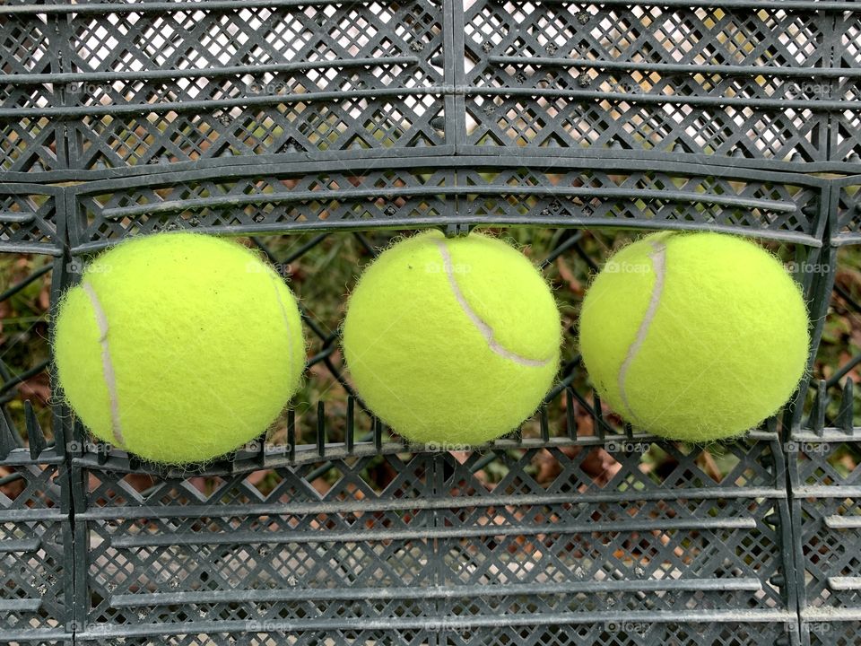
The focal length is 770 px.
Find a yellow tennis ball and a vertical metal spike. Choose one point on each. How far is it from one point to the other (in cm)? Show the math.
Yellow tennis ball: pixel (179, 346), depth: about 19.9 cm
Vertical metal spike: pixel (33, 432), depth: about 23.2 cm
Gap in the image plane: about 6.1 cm
Depth gap = 23.2 - 19.9 = 3.3 cm
Total distance = sqrt(gap in the image plane^2 + depth gap^2) = sqrt(6.1^2 + 3.3^2) = 6.9 cm
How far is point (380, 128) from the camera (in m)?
0.226
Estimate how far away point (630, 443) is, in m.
0.238
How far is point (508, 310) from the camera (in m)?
0.206
